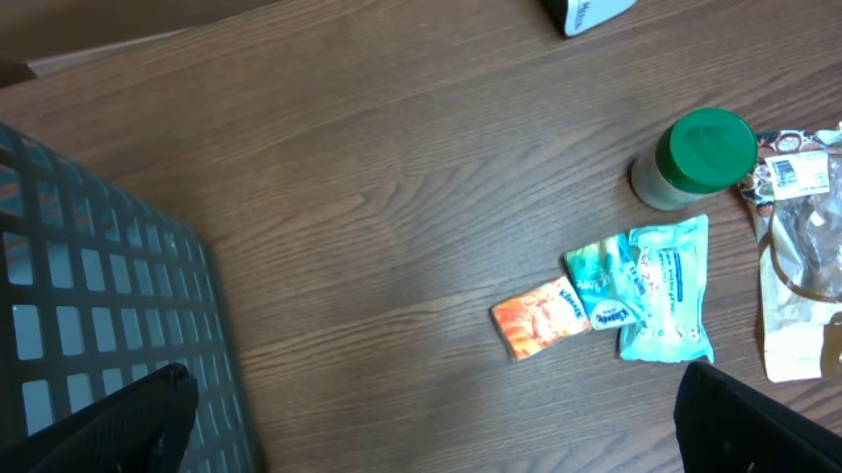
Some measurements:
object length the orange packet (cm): 7.4
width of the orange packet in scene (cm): 4.8
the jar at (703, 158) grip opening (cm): 6.4
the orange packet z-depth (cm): 37.4
